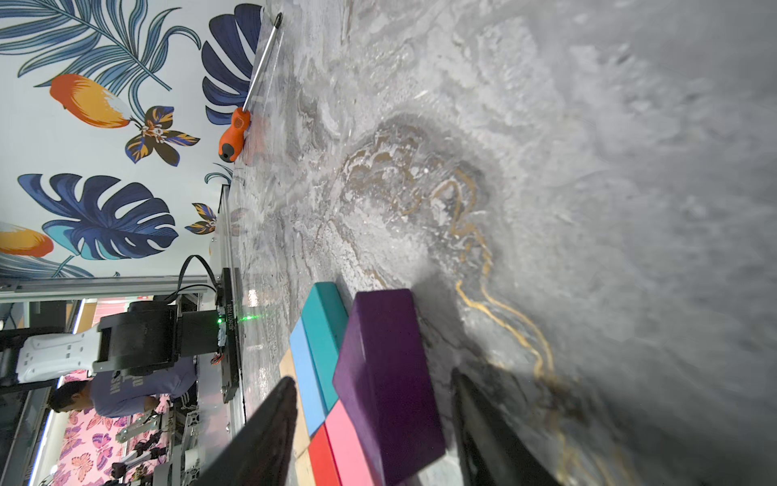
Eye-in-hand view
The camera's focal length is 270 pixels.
**How far left/right must the TCP travel to sit in line with the purple block at 387,369? Tell me briefly.**
Roughly 0.3 centimetres right.

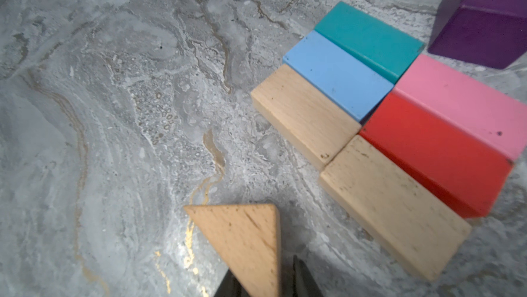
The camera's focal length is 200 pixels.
**How far left/right must the TCP travel to sit in line with the plain wood triangle at 245,247? Tell me briefly.**
Roughly 1.0 centimetres left.

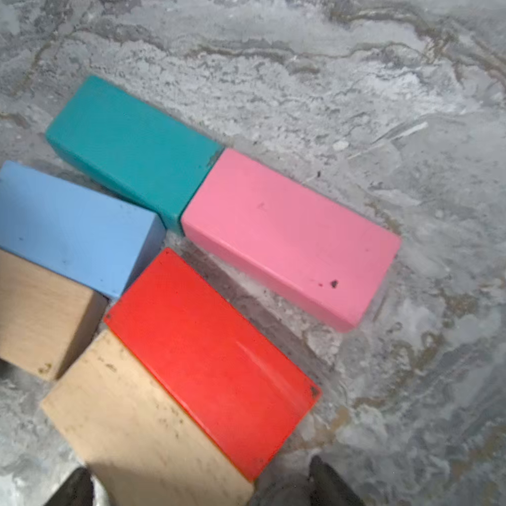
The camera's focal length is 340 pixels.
**How far left/right must the TCP travel to sit in line with the red rectangular block? Tell me briefly.**
Roughly 0.1 centimetres right.

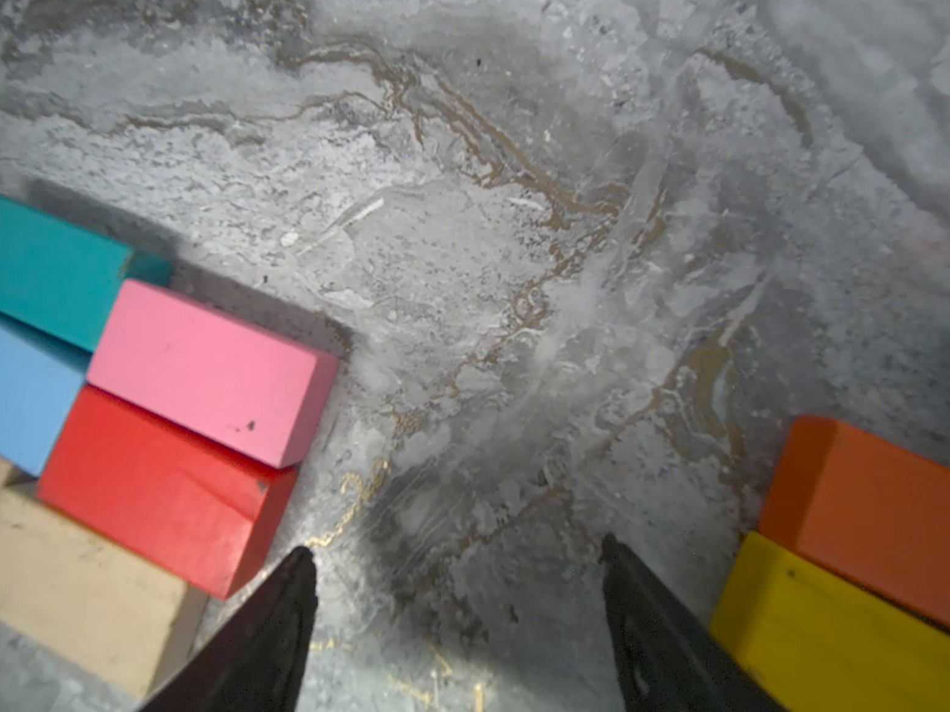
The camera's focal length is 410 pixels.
**How far left/right must the TCP travel to sit in line with the yellow block at 848,645? Tell me briefly.**
Roughly 8.2 centimetres right.

